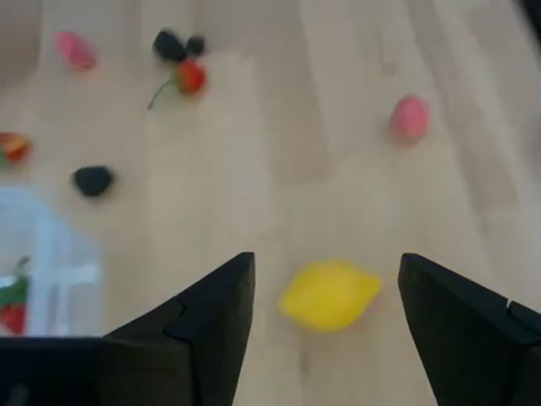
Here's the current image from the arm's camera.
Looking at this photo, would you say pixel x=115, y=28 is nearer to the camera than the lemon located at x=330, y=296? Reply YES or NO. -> NO
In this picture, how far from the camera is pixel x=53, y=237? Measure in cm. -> About 27.5 cm
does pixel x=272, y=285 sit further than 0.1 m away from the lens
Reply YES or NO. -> YES
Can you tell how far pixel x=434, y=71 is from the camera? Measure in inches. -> About 11.7 in
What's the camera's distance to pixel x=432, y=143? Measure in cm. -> About 27.4 cm
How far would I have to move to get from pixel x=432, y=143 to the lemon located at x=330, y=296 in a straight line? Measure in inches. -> About 5.8 in
